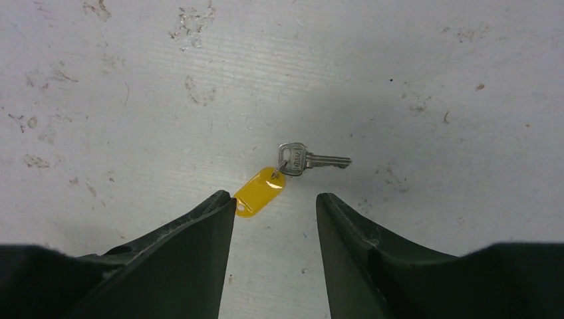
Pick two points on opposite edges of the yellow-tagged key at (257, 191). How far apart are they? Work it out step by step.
Real span ≈ 2.2 cm
Edge pixels: (248, 181), (268, 203)
Span in the image = √((268 - 248)² + (203 - 181)²) = 30 px
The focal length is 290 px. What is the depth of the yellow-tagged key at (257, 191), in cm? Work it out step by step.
Distance = focal length · real span / span in the image = 290 · 2.2 / 30 = 21.3 cm
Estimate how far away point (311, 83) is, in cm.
20.4
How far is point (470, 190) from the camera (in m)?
0.210
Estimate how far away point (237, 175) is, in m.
0.222
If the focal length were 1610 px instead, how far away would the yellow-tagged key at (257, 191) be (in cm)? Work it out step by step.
Distance = focal length · real span / span in the image = 1610 · 2.2 / 30 = 118.1 cm
